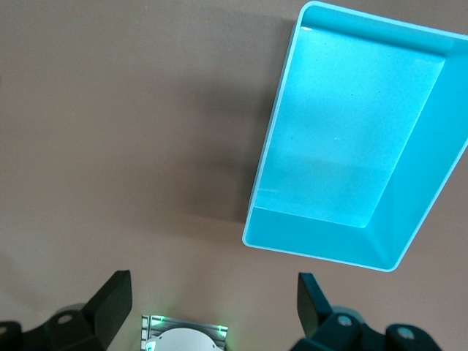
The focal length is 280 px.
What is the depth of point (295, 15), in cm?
38.1
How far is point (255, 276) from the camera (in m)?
0.574
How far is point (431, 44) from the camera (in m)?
0.357
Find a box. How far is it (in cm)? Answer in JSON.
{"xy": [344, 146], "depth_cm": 45.4}
